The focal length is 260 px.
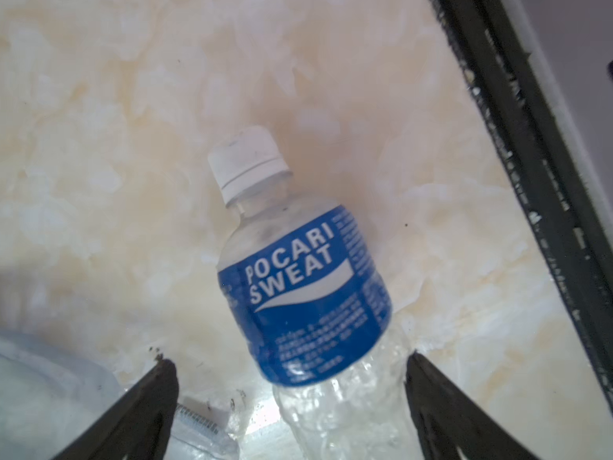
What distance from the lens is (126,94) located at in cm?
14.4

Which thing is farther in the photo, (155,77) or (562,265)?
(562,265)

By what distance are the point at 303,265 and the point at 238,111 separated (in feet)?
0.315

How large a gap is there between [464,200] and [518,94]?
0.102 metres

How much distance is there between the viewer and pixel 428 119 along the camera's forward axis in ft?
0.464

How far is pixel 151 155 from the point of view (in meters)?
0.147

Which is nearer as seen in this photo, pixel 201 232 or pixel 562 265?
pixel 201 232

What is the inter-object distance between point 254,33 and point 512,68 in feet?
0.562

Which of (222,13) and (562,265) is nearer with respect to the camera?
(222,13)

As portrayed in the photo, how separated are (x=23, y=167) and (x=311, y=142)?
177 mm

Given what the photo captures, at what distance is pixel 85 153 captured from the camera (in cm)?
14.8

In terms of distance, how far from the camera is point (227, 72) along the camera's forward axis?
0.464 ft

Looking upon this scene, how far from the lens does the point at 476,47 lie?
0.509 feet

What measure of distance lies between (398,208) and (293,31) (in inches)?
4.19

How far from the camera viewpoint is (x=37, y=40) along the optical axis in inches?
5.59

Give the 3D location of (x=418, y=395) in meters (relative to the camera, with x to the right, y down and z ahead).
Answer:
(0.036, 0.051, 0.091)

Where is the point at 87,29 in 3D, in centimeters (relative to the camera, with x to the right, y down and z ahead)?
(-12.8, -10.9, 14.1)

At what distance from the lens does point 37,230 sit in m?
0.153

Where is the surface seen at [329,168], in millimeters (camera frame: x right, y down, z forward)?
(12, -32, 145)

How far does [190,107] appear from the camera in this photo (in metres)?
0.144

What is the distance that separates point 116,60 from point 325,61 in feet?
0.395
